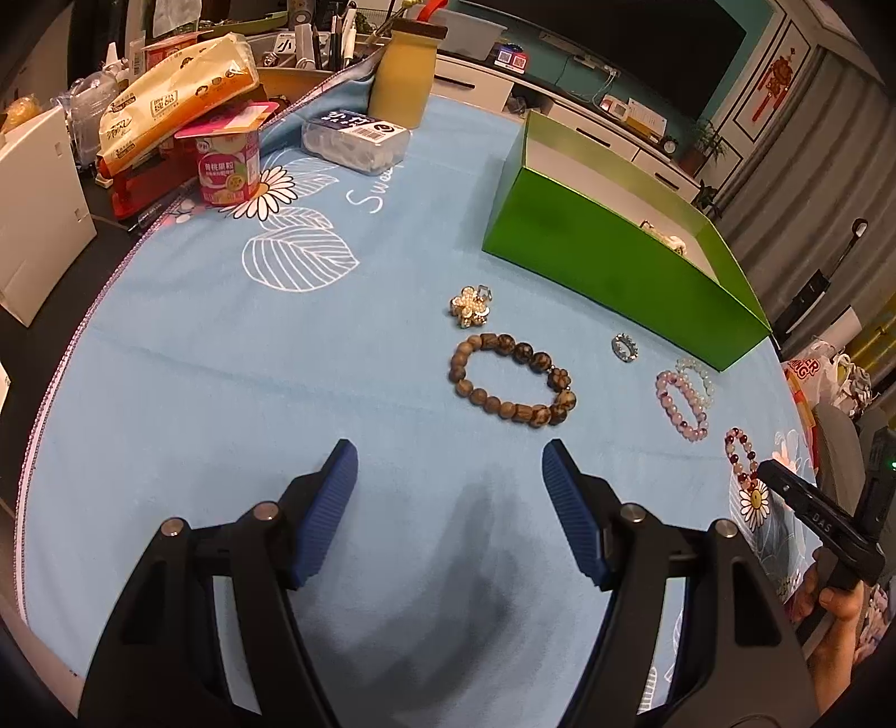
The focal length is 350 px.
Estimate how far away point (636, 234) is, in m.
0.194
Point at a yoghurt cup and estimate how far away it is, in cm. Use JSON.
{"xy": [228, 163], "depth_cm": 17.0}
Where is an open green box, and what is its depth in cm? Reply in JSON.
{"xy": [611, 252], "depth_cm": 21.1}
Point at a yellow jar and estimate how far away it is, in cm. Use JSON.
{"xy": [404, 73], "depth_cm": 28.0}
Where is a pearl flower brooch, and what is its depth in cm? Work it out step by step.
Location: (472, 307)
Edges: (469, 286), (473, 326)
Size in pixels = sqrt((473 - 469)^2 + (326 - 286)^2) = 40 px
Real size: about 2.3 cm
Distance from the camera = focal length * real size / size in pixels = 350 * 2.3 / 40 = 20.1 cm
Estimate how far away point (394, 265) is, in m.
0.206
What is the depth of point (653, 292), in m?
0.226
